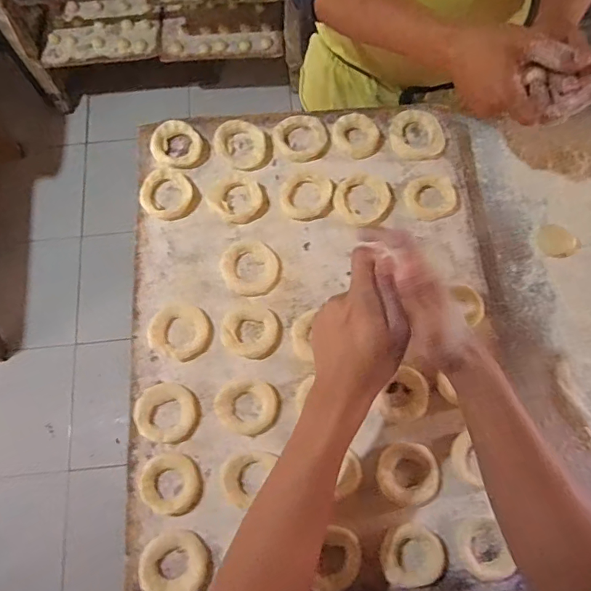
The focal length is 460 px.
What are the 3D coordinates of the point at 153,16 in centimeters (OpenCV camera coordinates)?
(-51.1, -99.9, 167.9)

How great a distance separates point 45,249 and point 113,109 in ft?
2.09

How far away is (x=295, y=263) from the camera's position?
1.855ft

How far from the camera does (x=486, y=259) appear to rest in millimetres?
616

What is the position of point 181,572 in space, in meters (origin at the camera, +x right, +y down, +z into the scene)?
(-0.115, 0.281, 0.449)

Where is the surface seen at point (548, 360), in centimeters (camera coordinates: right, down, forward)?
(31.2, 8.1, 56.3)

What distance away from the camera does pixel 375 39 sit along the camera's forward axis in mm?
562

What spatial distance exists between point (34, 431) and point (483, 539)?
1.45 metres

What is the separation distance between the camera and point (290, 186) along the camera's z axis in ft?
1.93

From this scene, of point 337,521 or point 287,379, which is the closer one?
point 337,521

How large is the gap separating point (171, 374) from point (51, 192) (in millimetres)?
1488

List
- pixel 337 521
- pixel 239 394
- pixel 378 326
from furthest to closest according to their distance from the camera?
pixel 239 394
pixel 337 521
pixel 378 326

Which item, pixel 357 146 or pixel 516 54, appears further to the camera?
pixel 357 146

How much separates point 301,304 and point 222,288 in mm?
98

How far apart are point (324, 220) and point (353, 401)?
273 mm

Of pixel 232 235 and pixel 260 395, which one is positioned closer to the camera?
pixel 260 395

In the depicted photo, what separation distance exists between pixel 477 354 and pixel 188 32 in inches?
66.43

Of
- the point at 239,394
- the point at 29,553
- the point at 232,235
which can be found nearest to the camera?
the point at 239,394

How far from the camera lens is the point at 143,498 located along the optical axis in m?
0.46

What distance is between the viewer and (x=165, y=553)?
0.45 metres

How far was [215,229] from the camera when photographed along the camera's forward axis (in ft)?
1.89

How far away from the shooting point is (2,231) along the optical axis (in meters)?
1.57

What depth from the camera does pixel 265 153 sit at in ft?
2.00
